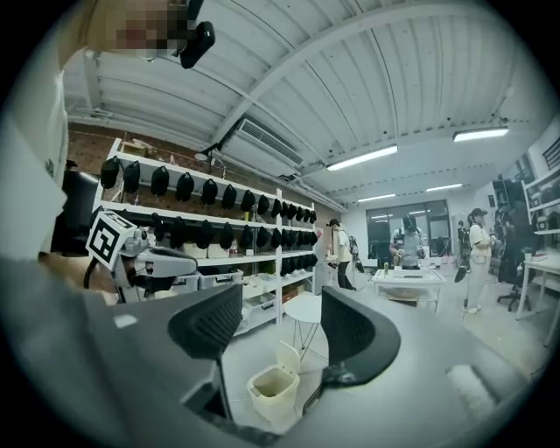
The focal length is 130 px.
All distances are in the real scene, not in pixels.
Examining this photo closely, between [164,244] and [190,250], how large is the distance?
259mm

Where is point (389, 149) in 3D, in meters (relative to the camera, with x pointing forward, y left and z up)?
(1.446, -1.547, 1.053)

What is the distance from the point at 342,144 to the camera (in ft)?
6.670

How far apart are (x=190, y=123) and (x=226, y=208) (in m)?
1.557

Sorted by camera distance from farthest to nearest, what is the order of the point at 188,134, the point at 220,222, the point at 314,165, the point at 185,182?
the point at 314,165 → the point at 188,134 → the point at 220,222 → the point at 185,182

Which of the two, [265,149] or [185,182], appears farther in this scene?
[265,149]

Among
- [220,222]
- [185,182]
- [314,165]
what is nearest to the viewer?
[185,182]

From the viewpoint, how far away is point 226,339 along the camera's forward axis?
65mm

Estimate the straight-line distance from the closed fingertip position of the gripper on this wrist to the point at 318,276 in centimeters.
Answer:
291.3

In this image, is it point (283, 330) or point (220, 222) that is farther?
point (283, 330)

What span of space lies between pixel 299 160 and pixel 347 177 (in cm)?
171.4

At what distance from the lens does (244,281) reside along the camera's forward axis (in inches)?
59.53

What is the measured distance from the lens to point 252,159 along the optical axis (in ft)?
6.762

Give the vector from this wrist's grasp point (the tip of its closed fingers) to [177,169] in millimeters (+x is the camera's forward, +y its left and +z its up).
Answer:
(838, 943, 524)

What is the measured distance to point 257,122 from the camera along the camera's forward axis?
5.373ft

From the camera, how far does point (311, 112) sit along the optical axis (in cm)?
145.5

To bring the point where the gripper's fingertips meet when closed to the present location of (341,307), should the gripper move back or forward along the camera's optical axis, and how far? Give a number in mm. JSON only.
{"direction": "back", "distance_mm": 42}

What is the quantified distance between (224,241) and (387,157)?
3.249 metres

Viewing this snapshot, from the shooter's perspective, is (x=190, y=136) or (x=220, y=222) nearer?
(x=220, y=222)

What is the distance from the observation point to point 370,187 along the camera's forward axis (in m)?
3.528

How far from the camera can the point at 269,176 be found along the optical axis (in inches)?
98.04

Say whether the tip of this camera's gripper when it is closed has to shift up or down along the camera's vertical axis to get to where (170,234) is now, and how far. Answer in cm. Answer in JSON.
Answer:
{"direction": "down", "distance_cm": 6.2}

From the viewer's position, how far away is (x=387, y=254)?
297.0 cm

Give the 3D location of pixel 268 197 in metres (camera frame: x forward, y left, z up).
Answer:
(1.752, 0.201, 0.331)

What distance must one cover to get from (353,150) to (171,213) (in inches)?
112.94

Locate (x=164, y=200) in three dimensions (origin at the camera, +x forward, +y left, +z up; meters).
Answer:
(1.322, 1.495, 0.265)

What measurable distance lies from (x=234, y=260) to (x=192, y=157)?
1616 mm
